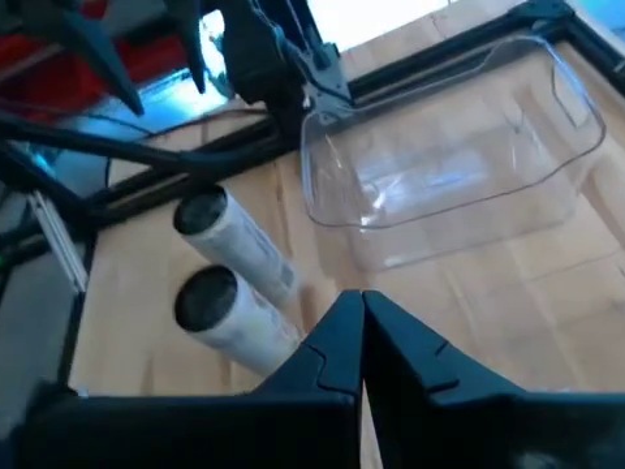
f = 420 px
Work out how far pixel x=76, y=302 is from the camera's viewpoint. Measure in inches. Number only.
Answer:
23.9
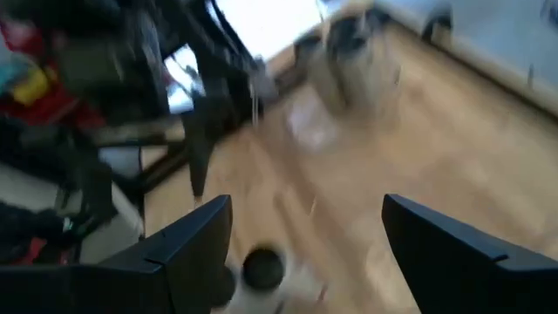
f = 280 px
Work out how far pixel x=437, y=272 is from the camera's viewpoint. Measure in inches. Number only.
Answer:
2.9
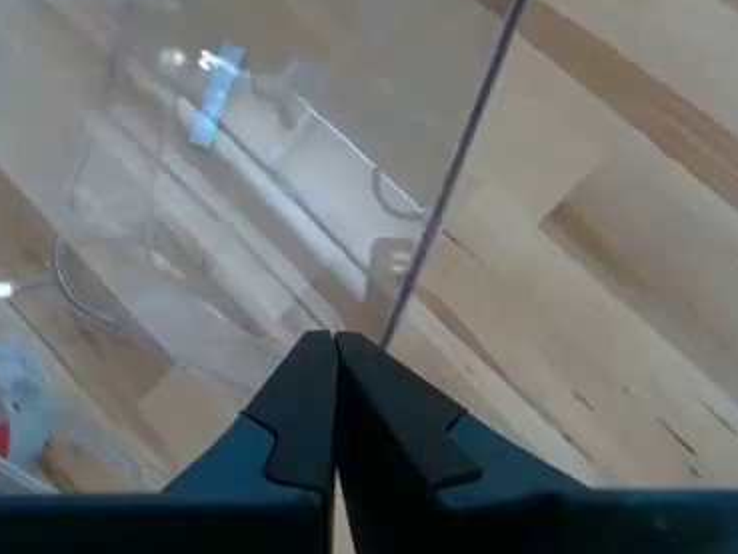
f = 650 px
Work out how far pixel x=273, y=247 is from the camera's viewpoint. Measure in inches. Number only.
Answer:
9.8
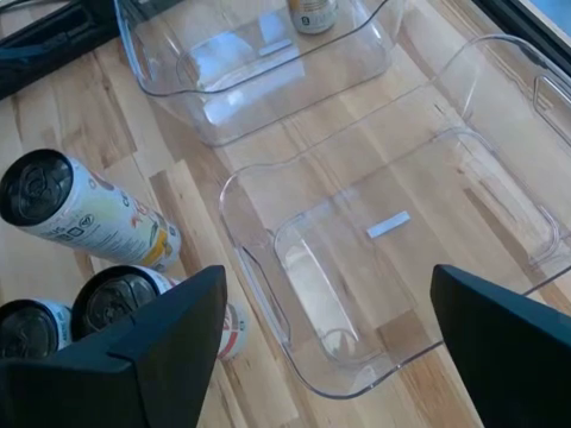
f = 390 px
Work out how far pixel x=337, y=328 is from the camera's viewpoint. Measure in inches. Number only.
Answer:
13.1
